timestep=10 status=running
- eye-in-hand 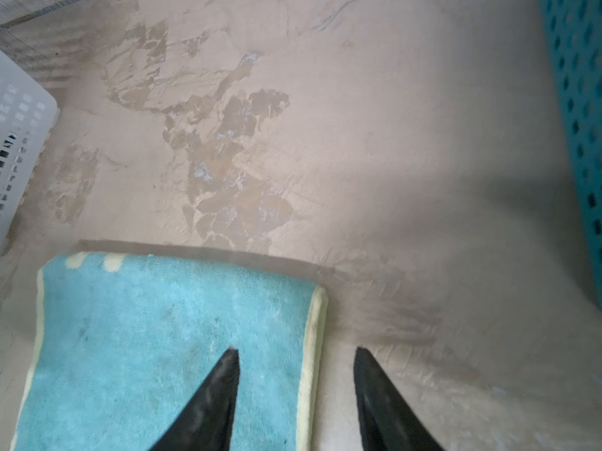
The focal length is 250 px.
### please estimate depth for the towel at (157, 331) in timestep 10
roughly 0.187 metres

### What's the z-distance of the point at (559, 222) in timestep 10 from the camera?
roughly 0.125 metres

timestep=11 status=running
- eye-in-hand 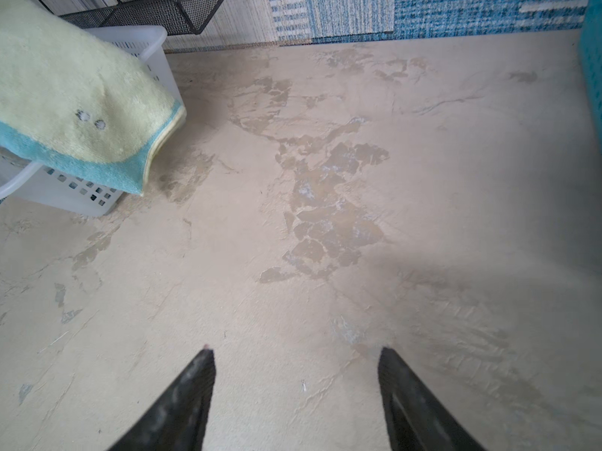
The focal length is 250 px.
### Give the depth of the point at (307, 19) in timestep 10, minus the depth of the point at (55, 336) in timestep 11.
-0.069 metres

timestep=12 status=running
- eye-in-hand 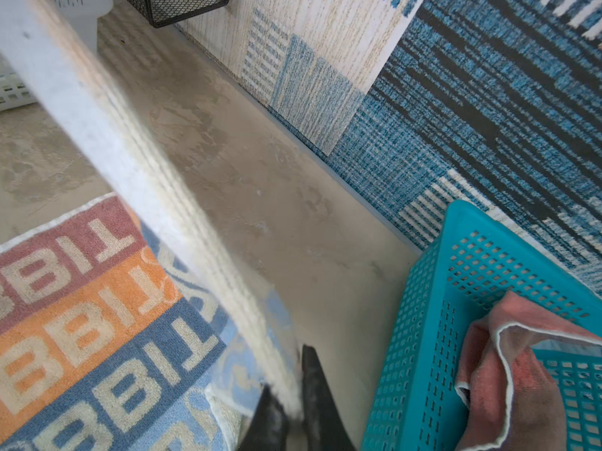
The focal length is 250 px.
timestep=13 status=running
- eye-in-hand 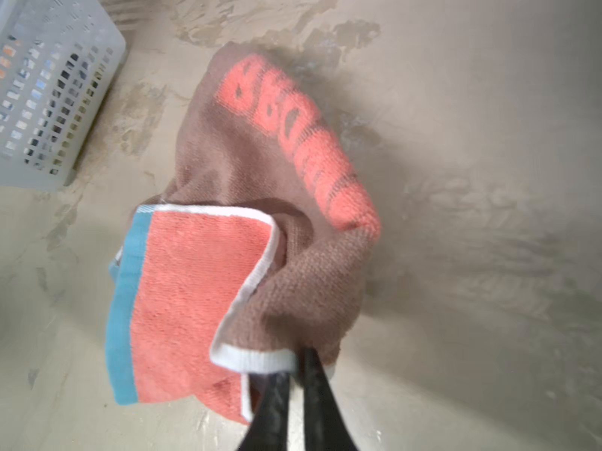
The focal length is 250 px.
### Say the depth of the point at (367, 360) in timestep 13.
roughly 0.142 metres

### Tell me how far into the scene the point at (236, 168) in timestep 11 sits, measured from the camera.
roughly 0.311 metres

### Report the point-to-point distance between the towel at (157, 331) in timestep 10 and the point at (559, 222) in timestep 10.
roughly 0.250 metres

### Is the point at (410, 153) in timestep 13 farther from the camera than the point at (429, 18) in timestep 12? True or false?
false

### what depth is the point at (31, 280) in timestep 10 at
roughly 0.261 metres

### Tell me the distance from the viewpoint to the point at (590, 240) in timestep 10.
roughly 0.112 metres

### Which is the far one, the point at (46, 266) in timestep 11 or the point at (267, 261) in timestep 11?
the point at (46, 266) in timestep 11

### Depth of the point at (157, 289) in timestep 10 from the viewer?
roughly 0.190 metres

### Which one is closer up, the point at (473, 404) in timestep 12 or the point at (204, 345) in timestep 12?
the point at (204, 345) in timestep 12

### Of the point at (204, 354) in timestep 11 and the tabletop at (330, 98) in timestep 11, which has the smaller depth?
the point at (204, 354) in timestep 11

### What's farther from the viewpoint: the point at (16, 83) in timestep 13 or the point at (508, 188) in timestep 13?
the point at (16, 83) in timestep 13

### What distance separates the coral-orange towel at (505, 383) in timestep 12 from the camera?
roughly 0.257 metres

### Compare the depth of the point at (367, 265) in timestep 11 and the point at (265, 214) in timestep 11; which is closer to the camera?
the point at (367, 265) in timestep 11

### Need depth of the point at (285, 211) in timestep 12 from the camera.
roughly 0.335 metres

